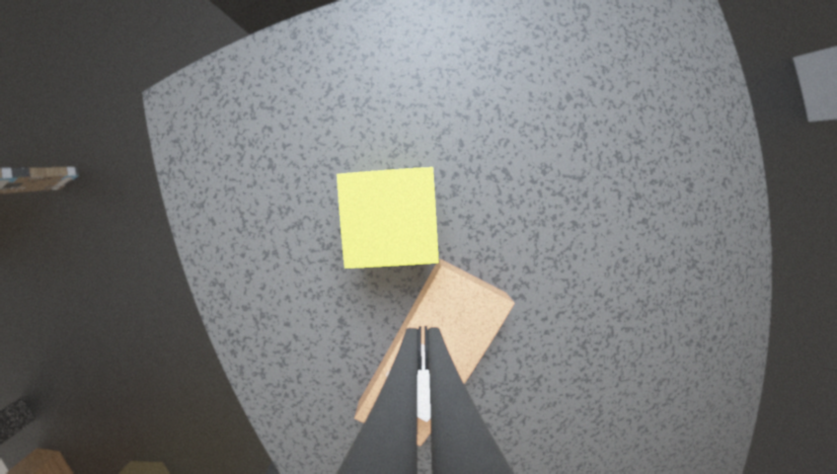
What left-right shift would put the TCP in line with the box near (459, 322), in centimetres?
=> right by 2.7 cm
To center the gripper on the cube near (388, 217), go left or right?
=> left
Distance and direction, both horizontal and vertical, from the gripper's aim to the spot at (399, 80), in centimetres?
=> left by 1.7 cm, up by 12.4 cm
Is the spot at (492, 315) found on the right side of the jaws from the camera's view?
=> yep
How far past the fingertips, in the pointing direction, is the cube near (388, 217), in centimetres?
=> 8.1 cm
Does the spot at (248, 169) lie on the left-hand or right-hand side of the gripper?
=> left
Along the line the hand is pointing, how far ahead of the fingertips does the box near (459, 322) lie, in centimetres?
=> 10.2 cm
